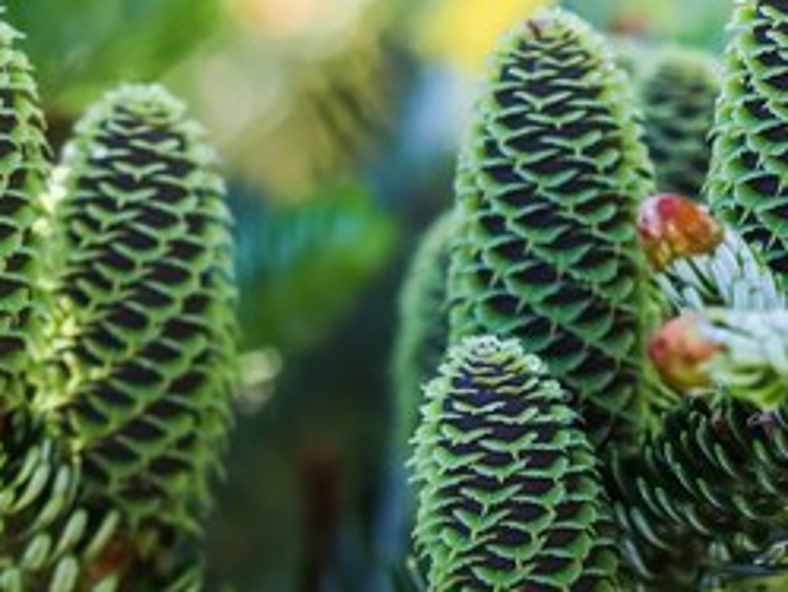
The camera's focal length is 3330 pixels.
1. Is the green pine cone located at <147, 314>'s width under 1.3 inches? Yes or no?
Yes.
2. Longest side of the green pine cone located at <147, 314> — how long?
About 2.3 inches.
